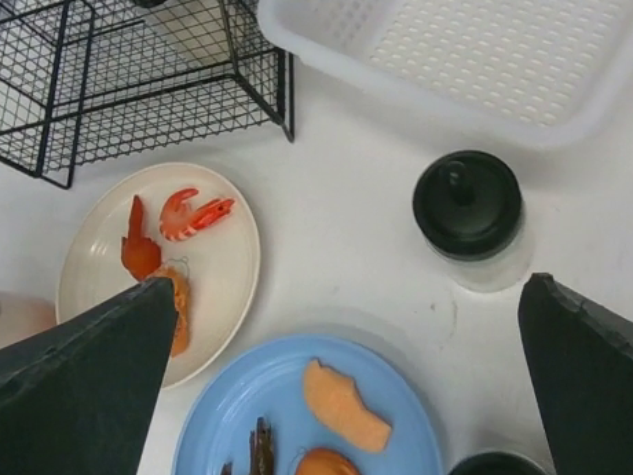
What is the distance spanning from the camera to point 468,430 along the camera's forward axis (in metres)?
0.401

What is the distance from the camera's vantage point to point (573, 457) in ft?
0.370

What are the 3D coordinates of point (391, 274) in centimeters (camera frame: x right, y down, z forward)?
(5.8, 2.8, 45.4)

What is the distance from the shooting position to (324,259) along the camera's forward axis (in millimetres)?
479

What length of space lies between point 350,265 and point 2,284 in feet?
1.192

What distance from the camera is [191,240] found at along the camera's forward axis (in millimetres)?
527

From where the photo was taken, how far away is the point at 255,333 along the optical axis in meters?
0.482

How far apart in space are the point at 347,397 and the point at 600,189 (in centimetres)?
23.4

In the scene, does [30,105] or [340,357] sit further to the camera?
[30,105]

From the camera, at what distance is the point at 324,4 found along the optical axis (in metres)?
0.471

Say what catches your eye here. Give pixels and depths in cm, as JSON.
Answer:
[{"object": "white basket", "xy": [512, 6], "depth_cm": 47.7}, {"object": "black-lidded shaker", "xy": [468, 204], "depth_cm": 32.7}]

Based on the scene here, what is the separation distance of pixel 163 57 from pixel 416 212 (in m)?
0.383

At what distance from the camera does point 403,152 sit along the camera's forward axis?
0.481 metres

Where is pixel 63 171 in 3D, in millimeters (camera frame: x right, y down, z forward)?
(-257, -68, 620)

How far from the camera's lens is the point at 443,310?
1.414 ft

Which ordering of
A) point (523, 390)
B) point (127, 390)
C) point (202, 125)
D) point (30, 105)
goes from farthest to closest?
point (30, 105), point (202, 125), point (523, 390), point (127, 390)

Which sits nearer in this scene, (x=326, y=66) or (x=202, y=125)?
(x=326, y=66)

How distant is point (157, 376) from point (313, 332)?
0.329 metres
